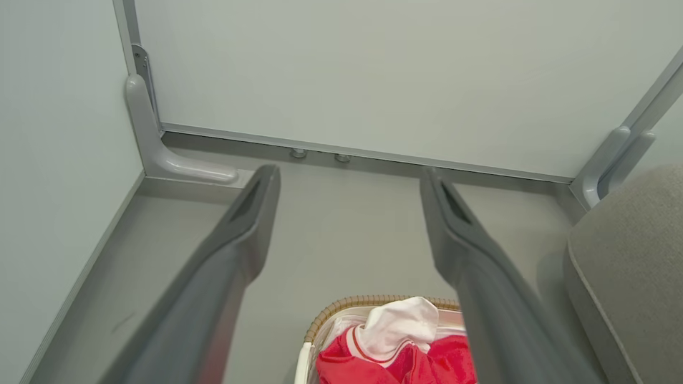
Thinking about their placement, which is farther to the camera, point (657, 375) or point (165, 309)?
point (657, 375)

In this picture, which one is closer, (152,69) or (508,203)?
(152,69)

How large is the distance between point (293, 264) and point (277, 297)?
0.07 meters

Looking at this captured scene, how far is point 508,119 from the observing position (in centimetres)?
70.2

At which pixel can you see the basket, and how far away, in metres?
(340, 312), 0.424 metres

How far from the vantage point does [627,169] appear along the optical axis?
0.80m

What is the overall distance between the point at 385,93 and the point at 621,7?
0.42 m

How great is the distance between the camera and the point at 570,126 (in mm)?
720

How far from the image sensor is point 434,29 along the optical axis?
1.852 feet

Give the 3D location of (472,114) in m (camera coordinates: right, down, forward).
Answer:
(0.267, -0.157, 0.692)

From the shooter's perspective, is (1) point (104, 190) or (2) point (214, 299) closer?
(2) point (214, 299)

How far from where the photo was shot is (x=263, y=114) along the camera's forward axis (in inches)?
26.58

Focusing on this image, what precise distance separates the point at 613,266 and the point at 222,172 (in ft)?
2.08

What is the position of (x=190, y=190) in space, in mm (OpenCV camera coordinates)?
(-293, -5, 682)

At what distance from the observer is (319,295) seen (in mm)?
591

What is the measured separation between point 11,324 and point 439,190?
1.462 ft

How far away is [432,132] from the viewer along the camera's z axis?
72.1 cm

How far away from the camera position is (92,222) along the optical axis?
1.505 ft
